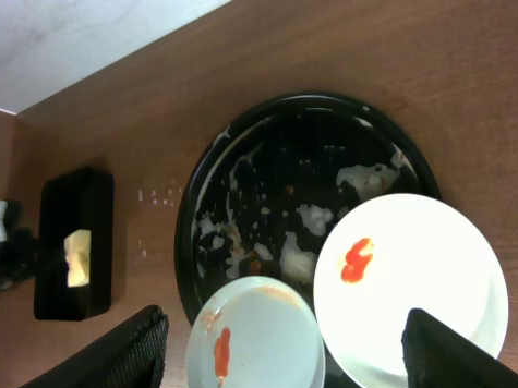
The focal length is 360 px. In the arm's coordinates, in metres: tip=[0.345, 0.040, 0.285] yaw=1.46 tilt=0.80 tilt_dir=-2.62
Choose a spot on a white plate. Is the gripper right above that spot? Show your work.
White plate: at (416, 289)
Spot straight below the gripper: (439, 281)
Gap right in the image ≈ -0.022 m
Gap up in the image ≈ -0.009 m
Image right, in the arm's axes = (cos(yaw), sin(yaw)) = (cos(1.46), sin(1.46)) = (0.111, 0.994)
Image up, in the arm's axes = (-sin(yaw), cos(yaw)) = (-0.994, 0.111)
Move = gap right × image right + gap up × image up = -0.022 × (0.111, 0.994) + (-0.009) × (-0.994, 0.111) = (0.007, -0.023) m
Goal = tip + move = (0.345, 0.040) + (0.007, -0.023) = (0.352, 0.017) m
Length of the move = √(0.007² + (-0.023)²) = 0.024 m
Lined up (within 0.02 m)? 0.024 ≥ 0.02, so no
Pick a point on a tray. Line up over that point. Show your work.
Tray: at (193, 218)
Spot straight below the gripper: (439, 281)
Gap right in the image ≈ -0.333 m
Gap up in the image ≈ 0.081 m
Image right, in the arm's axes = (cos(yaw), sin(yaw)) = (cos(1.46), sin(1.46)) = (0.111, 0.994)
Image up, in the arm's axes = (-sin(yaw), cos(yaw)) = (-0.994, 0.111)
Move = gap right × image right + gap up × image up = -0.333 × (0.111, 0.994) + 0.081 × (-0.994, 0.111) = (-0.117, -0.322) m
Goal = tip + move = (0.345, 0.040) + (-0.117, -0.322) = (0.228, -0.282) m
Length of the move = √((-0.117)² + (-0.322)²) = 0.343 m
Lined up before moving (within 0.02 m)? 0.343 ≥ 0.02, so no
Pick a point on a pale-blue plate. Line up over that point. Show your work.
Pale-blue plate: at (259, 343)
Spot straight below the gripper: (439, 281)
Gap right in the image ≈ -0.208 m
Gap up in the image ≈ -0.080 m
Image right, in the arm's axes = (cos(yaw), sin(yaw)) = (cos(1.46), sin(1.46)) = (0.111, 0.994)
Image up, in the arm's axes = (-sin(yaw), cos(yaw)) = (-0.994, 0.111)
Move = gap right × image right + gap up × image up = -0.208 × (0.111, 0.994) + (-0.080) × (-0.994, 0.111) = (0.056, -0.216) m
Goal = tip + move = (0.345, 0.040) + (0.056, -0.216) = (0.401, -0.176) m
Length of the move = √(0.056² + (-0.216)²) = 0.223 m
Lined up before moving (within 0.02 m)? 0.223 ≥ 0.02, so no
